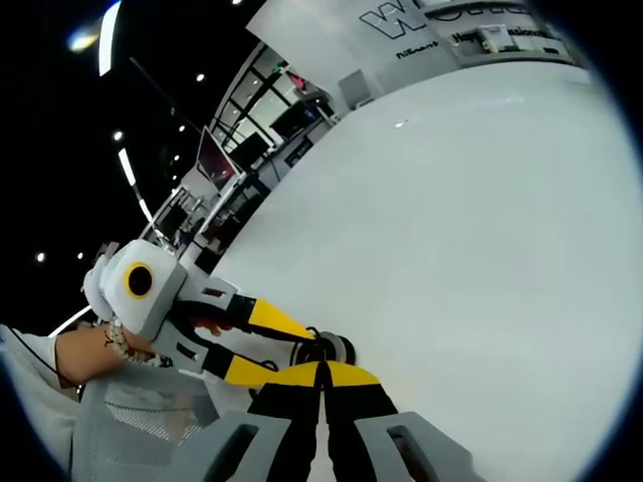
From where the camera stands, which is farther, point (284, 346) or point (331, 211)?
point (331, 211)

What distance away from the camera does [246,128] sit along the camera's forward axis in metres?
3.492

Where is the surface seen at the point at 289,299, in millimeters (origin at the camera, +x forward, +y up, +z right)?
(231, -47, -37)

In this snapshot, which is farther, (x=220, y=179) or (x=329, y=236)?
(x=220, y=179)

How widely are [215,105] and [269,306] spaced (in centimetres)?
436.3

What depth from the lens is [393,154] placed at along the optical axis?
0.300 meters

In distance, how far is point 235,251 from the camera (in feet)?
1.712

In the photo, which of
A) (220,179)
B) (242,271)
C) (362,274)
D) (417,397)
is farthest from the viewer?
(220,179)

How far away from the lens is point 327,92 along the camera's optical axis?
6.017 feet

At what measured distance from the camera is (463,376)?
0.273ft

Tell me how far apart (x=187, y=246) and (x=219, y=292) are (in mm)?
3926

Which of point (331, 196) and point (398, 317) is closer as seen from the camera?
point (398, 317)

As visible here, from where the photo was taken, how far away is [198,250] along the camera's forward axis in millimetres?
3311

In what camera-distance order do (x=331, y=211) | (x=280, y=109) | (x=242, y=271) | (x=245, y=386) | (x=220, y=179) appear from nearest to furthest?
(x=245, y=386) < (x=331, y=211) < (x=242, y=271) < (x=220, y=179) < (x=280, y=109)

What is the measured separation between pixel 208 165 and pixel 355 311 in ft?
2.948

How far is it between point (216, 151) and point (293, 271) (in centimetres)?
62.8

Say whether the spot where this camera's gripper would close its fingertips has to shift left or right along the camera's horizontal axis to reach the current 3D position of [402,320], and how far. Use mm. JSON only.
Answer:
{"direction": "right", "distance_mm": 49}

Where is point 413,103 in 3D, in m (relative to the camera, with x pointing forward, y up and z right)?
(0.436, 0.423, 0.248)

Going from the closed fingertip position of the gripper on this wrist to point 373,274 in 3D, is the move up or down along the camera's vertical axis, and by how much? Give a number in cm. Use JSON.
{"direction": "up", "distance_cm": 4.7}

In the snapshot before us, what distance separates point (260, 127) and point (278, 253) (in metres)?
4.124

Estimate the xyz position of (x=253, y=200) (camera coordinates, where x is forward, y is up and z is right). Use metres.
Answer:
(2.447, 0.695, -0.858)

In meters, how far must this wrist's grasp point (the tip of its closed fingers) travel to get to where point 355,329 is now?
0.034

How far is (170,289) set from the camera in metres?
0.136

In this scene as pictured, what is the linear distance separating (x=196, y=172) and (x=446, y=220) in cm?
570.1

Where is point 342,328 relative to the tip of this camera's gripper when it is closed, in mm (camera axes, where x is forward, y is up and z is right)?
(36, 5, 11)

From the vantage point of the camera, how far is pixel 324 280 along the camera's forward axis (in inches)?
8.40

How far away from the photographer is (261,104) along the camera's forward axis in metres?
2.975
